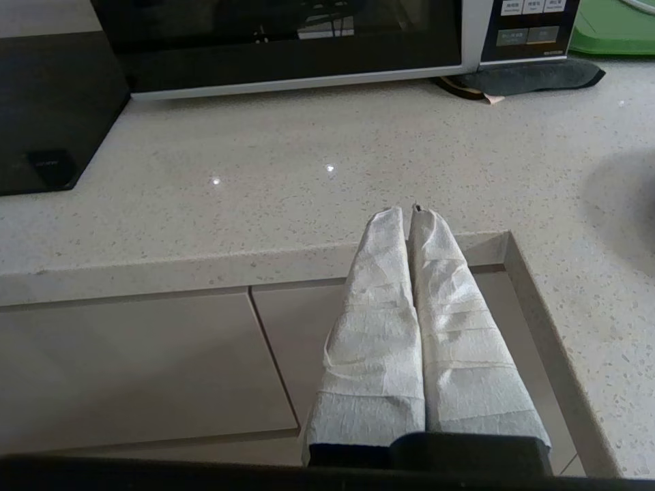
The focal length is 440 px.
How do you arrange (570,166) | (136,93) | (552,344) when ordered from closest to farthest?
1. (552,344)
2. (570,166)
3. (136,93)

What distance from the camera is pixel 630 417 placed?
21.6 cm

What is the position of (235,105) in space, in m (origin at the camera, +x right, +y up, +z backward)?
(-0.100, 0.154, -0.490)

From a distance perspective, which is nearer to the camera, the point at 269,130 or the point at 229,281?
the point at 229,281

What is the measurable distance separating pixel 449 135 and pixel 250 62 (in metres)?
0.22

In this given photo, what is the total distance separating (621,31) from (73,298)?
2.110 ft

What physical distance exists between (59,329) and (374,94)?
1.242ft

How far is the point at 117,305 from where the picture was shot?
333 millimetres

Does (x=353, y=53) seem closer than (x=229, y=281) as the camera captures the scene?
No

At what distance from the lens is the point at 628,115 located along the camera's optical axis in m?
0.40

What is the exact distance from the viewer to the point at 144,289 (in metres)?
0.33

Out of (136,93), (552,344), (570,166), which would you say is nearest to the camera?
(552,344)

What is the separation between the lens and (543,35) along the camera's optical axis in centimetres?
43.1

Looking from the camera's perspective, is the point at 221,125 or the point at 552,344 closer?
the point at 552,344

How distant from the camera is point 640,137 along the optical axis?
0.38 m

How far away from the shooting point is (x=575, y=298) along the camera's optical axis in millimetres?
270

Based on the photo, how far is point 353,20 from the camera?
1.401ft

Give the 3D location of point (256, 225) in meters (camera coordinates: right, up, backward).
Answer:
(-0.056, 0.016, -0.353)

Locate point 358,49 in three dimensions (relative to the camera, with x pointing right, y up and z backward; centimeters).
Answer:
(3.2, 20.0, -44.5)

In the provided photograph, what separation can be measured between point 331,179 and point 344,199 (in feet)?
0.10

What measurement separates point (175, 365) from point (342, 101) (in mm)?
319

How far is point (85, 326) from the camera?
357mm

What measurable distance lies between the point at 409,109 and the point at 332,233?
20.3 cm
